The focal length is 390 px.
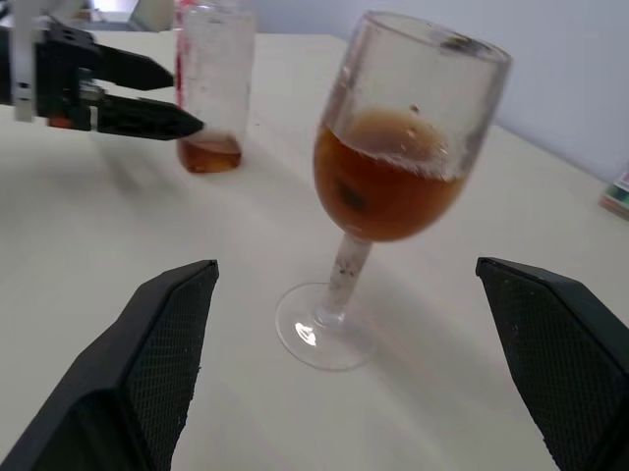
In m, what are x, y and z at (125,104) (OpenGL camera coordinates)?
(-0.131, 0.094, -0.273)

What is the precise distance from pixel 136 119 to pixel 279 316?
0.580ft

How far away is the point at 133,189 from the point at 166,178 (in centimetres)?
3.1

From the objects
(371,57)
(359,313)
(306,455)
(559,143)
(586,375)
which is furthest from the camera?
(559,143)

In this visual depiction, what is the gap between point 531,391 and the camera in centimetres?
8.0

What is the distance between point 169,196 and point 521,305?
281mm

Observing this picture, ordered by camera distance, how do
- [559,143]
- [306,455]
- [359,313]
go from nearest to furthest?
[306,455], [359,313], [559,143]

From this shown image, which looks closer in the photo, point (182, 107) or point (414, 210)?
point (414, 210)

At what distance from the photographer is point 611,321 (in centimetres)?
6.7

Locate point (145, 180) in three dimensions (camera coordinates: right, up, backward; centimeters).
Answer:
(-13.6, 4.8, -32.0)

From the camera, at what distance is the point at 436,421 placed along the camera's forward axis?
21.1cm

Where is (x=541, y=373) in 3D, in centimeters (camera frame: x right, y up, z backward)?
(4.6, -2.7, -7.6)

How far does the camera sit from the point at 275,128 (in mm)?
444

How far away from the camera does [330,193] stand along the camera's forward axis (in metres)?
0.17

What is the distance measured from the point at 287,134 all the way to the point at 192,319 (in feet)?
1.24

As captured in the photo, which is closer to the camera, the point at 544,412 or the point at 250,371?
the point at 544,412

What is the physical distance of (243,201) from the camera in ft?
1.07

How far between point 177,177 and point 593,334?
1.055 ft

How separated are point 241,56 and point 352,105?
0.650 feet

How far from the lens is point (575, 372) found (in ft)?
0.22

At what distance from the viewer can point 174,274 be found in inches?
3.35

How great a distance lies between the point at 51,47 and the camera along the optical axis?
239mm

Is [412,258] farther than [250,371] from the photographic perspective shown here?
Yes
